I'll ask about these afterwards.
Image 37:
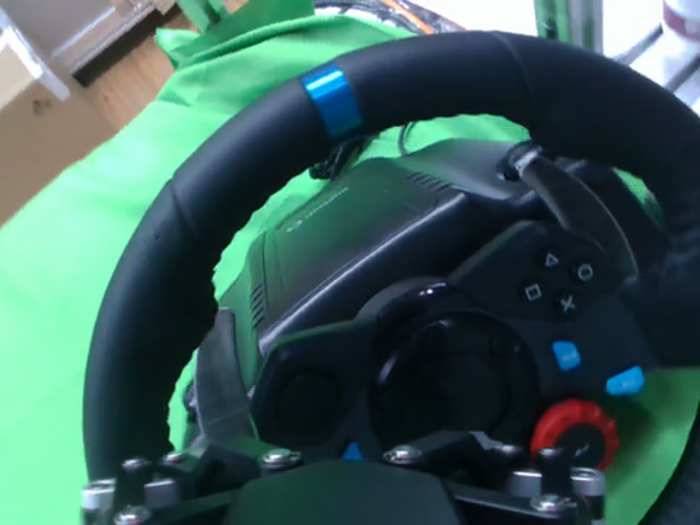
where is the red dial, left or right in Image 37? right
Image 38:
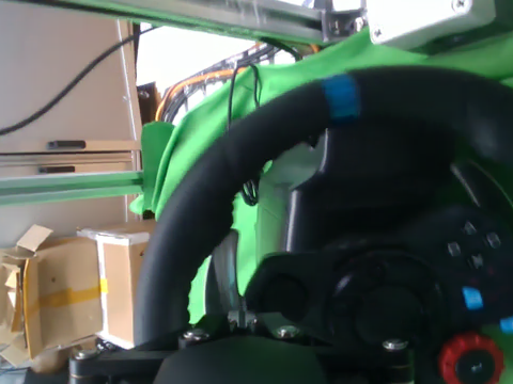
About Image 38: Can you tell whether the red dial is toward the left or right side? right
